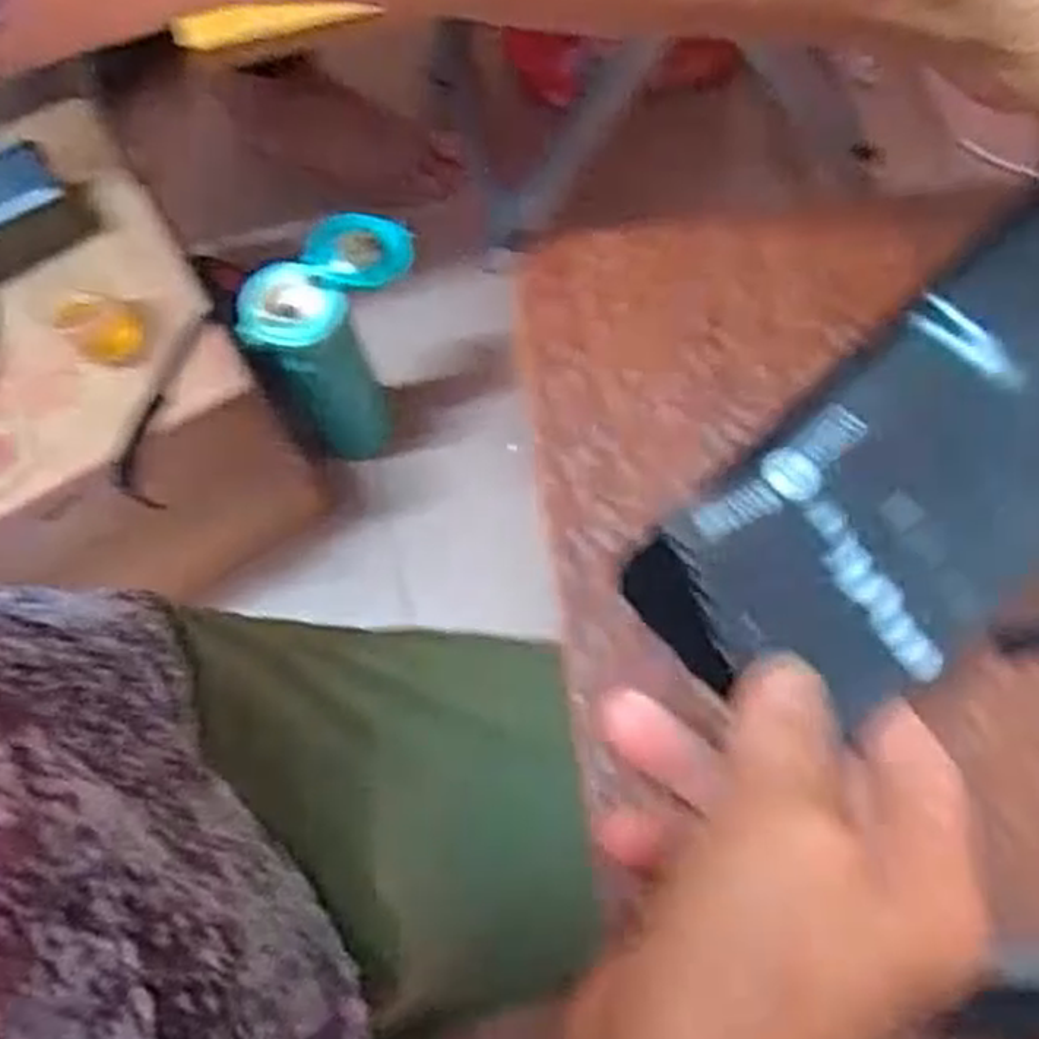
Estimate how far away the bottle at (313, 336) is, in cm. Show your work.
Endpoints: (350, 211), (350, 463)
True size ≈ 19.0 cm
Apparent size = 463 - 211 = 252 px
Focal length ≈ 1080 px
Depth = focal length · true size / apparent size = 1080 · 19.0 / 252 = 81.4 cm
